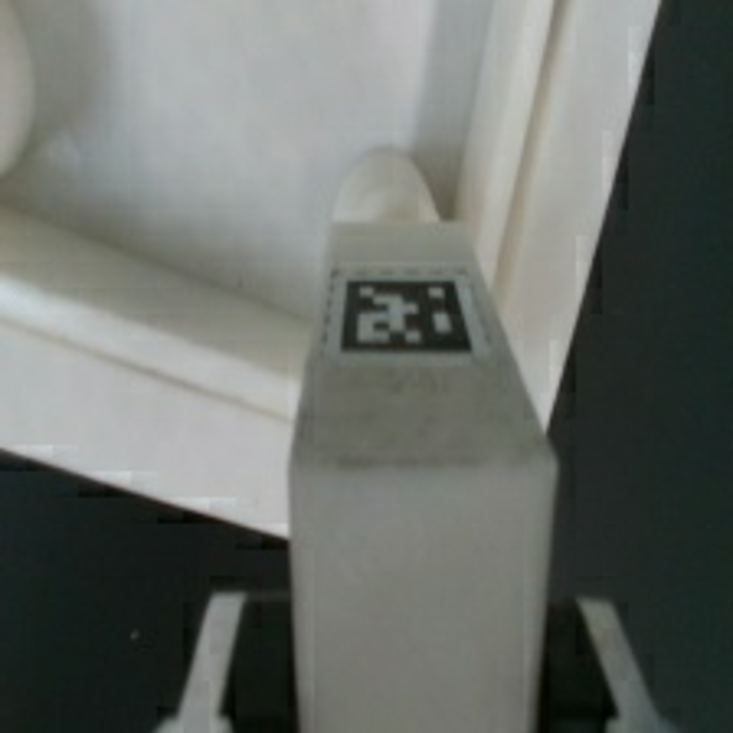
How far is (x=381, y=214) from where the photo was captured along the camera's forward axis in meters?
0.129

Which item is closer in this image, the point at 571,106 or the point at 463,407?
the point at 463,407

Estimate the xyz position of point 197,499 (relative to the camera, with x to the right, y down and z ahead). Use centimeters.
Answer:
(-4.9, 2.2, 14.6)

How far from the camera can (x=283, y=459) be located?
14.5 centimetres

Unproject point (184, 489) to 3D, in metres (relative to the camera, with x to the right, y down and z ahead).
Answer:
(-0.052, 0.020, 0.145)

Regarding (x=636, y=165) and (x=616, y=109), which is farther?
(x=636, y=165)

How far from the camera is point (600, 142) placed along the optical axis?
0.432ft

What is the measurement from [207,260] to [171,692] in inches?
3.87

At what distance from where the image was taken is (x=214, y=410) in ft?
0.461

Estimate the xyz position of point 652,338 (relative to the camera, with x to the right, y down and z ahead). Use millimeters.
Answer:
(96, -4, 178)

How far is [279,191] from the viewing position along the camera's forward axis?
0.154 metres

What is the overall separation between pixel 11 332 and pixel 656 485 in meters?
0.208

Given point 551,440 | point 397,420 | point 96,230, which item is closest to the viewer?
point 397,420

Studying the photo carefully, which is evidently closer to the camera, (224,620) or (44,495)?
(224,620)

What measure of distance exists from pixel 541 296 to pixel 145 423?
109 mm

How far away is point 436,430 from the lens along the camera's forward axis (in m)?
0.063

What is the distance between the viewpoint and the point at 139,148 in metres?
0.149

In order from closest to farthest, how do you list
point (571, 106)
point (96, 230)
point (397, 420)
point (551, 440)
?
point (397, 420), point (571, 106), point (96, 230), point (551, 440)

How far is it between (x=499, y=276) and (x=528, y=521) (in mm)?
83

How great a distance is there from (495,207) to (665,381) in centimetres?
9.0

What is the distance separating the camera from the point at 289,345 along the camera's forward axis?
151 mm

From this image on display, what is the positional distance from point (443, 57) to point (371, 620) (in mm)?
112

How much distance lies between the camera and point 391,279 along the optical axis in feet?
0.289
